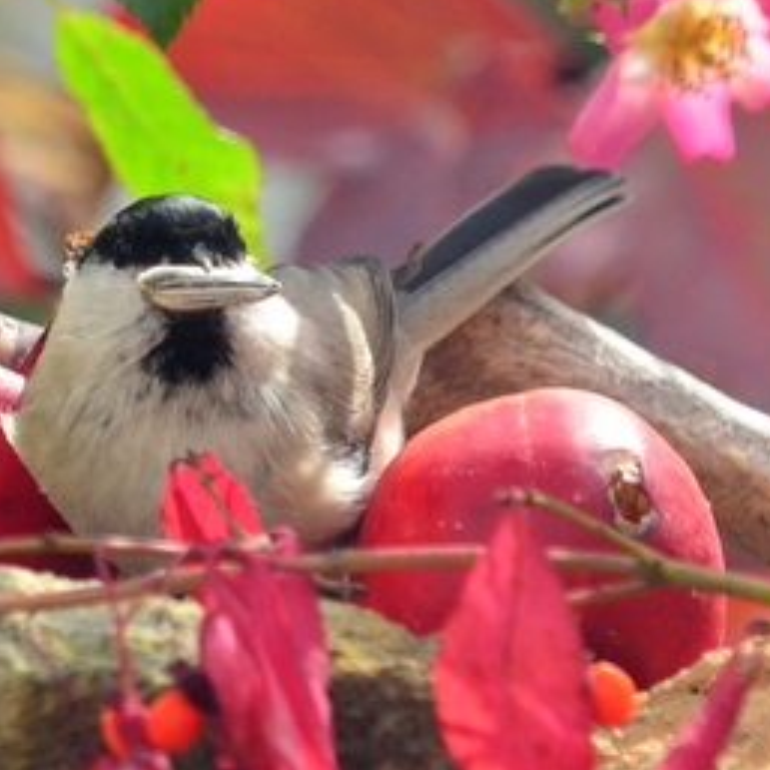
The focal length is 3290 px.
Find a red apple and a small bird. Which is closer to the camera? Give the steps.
Red apple: pixel (573, 474), depth ≈ 43.8 cm
Small bird: pixel (262, 355), depth ≈ 49.4 cm
Comparison: 43.8 < 49.4
Answer: red apple
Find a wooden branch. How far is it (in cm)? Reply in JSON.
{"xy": [708, 435], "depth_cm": 51.7}
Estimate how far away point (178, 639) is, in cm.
40.8
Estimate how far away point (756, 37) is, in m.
0.54
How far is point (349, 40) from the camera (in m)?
0.63
